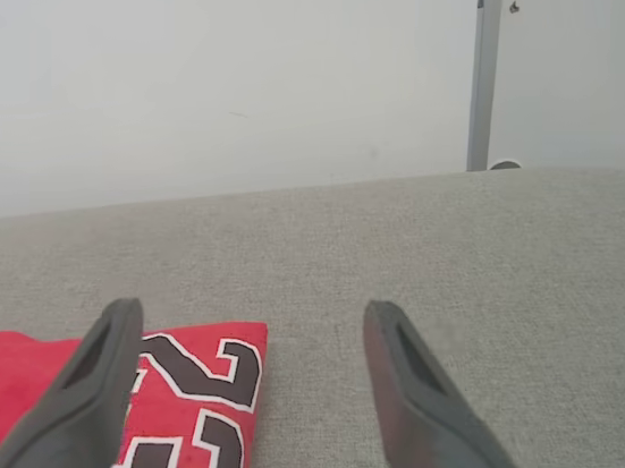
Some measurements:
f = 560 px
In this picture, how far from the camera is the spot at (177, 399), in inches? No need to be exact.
About 9 inches
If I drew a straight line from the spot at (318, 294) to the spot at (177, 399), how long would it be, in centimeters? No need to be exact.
About 13 centimeters
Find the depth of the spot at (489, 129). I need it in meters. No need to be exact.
About 0.63 meters
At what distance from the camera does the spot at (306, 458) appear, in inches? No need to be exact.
About 10 inches
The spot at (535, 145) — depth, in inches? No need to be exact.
About 25 inches
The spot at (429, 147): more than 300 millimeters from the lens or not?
Yes
